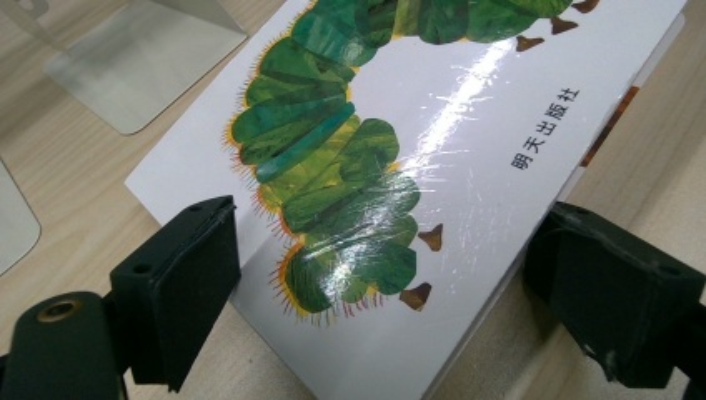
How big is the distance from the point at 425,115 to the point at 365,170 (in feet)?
0.07

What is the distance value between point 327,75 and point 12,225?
0.16 meters

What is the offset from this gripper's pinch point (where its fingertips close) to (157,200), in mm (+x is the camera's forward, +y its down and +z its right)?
(5, -7, -74)

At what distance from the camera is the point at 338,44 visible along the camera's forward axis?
116 mm

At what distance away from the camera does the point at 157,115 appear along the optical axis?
0.18 m

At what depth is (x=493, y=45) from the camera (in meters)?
0.10

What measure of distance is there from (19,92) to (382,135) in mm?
265

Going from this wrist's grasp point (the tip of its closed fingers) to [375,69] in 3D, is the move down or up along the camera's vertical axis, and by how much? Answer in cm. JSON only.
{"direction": "up", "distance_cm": 4.6}

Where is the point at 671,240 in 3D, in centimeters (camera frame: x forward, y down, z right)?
(10.0, 1.1, 8.9)

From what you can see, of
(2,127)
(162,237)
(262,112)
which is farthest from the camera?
(2,127)

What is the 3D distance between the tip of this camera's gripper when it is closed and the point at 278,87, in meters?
0.06

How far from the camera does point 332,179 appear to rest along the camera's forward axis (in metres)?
0.10

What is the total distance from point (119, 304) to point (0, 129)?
232mm

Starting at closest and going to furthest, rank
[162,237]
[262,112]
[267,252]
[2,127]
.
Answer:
[162,237], [267,252], [262,112], [2,127]

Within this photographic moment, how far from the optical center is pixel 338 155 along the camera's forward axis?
9.7 cm

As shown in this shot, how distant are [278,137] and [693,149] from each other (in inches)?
5.04

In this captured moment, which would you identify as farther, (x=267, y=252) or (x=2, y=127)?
(x=2, y=127)

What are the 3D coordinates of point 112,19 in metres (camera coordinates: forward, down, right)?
(0.256, -0.130, -0.172)

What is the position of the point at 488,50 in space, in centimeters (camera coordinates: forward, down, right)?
(9.5, -3.9, 3.6)

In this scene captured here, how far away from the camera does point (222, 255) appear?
0.08 metres

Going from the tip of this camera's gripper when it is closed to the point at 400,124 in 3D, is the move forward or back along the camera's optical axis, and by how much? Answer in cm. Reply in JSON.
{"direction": "back", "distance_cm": 1.8}

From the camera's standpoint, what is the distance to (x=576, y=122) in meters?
0.08

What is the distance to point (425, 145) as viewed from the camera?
91 mm

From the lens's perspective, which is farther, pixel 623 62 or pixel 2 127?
pixel 2 127

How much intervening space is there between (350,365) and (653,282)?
0.187ft

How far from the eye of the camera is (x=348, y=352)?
0.08 metres

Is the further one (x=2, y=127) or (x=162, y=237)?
(x=2, y=127)
